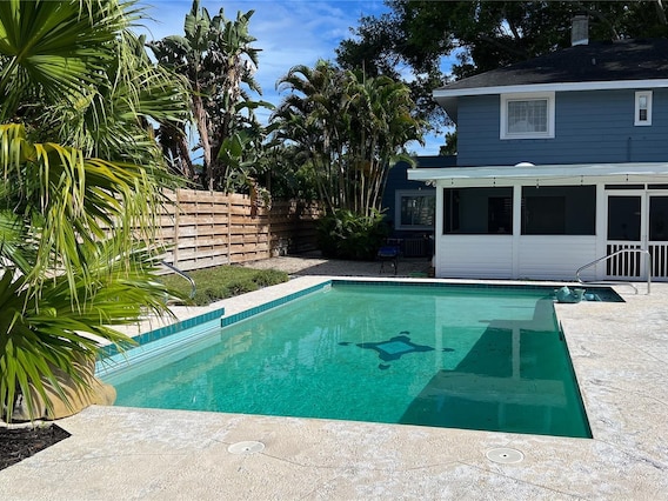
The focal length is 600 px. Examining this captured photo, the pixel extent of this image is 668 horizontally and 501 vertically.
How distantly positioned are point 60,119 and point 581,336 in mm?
6228

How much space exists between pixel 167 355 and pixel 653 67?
48.2ft

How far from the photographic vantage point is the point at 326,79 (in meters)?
18.4

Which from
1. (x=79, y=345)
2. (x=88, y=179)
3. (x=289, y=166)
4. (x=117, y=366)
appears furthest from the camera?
(x=289, y=166)

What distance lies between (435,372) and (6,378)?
4.95m

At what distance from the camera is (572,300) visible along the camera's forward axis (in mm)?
10614

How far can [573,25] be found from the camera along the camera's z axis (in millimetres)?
19770

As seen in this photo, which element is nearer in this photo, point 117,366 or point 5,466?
point 5,466

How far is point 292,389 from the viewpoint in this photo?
21.9ft

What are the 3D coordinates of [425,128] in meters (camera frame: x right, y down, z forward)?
(3.40, -4.54, 22.32)

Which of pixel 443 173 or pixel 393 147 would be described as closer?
pixel 443 173

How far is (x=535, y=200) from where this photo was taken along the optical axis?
1444 centimetres

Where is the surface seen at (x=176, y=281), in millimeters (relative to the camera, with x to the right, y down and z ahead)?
(-3185, 632, 12267)

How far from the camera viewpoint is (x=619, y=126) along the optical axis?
51.2 ft

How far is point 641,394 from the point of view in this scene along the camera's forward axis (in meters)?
4.99

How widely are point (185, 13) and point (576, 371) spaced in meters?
16.1

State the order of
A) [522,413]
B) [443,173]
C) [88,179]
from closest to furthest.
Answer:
[88,179], [522,413], [443,173]

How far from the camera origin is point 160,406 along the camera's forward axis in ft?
20.0

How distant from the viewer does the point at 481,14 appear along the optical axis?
23.5 meters

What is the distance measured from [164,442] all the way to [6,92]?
252cm

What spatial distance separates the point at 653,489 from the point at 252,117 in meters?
18.6

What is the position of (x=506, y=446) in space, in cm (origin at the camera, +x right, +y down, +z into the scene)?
(113, 128, 391)

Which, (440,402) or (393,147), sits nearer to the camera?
(440,402)
